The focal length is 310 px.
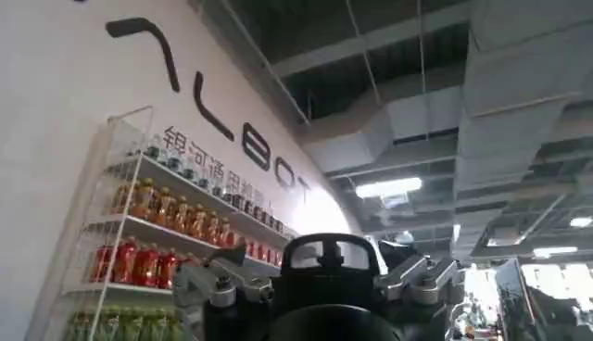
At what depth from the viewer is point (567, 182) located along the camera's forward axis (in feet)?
7.277

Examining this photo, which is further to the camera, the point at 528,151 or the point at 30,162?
the point at 528,151

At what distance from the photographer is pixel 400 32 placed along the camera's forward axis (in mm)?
1382

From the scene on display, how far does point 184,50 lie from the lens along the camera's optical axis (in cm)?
111.2

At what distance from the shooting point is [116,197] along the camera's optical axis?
0.657 metres

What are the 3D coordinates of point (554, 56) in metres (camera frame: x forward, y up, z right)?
(1.199, 0.474, 1.005)

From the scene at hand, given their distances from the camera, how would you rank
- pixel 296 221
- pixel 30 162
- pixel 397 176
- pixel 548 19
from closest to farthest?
pixel 30 162 < pixel 548 19 < pixel 296 221 < pixel 397 176

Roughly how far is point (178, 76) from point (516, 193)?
8.069 feet

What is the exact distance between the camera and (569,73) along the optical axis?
126.4cm

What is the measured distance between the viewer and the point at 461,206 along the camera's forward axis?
8.174ft

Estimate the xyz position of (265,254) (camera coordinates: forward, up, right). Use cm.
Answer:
(110.8, -28.1, -12.5)

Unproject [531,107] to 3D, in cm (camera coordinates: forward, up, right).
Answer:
(146.2, 32.9, 111.5)

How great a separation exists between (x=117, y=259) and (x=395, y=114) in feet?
5.525

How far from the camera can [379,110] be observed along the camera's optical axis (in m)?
1.825

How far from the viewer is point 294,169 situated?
6.124ft

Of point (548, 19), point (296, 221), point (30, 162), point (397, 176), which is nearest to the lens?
point (30, 162)

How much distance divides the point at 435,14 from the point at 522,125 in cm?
76.9

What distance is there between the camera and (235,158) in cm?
127.4

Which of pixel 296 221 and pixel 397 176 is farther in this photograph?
pixel 397 176

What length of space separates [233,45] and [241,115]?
1.179 feet

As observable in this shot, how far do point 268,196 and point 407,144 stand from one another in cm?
126.3

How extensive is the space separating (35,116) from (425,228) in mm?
2888
